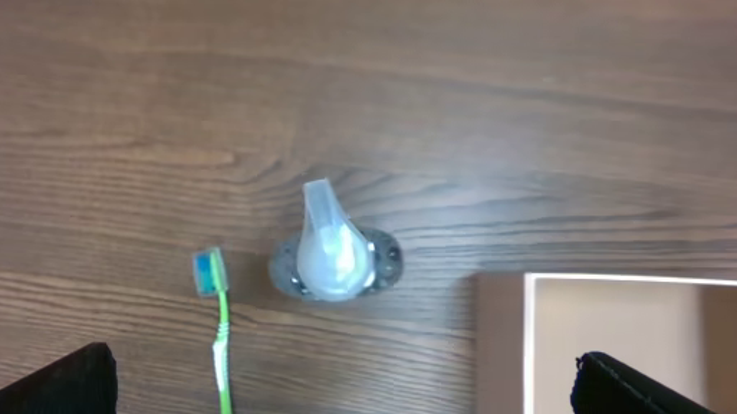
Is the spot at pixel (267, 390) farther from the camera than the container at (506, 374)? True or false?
true
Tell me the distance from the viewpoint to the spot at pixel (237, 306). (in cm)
37.3 cm
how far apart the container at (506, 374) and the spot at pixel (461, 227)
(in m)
0.125 m
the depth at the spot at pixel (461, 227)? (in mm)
392 mm
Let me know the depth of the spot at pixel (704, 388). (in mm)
384 mm
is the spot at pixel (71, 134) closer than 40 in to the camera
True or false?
true
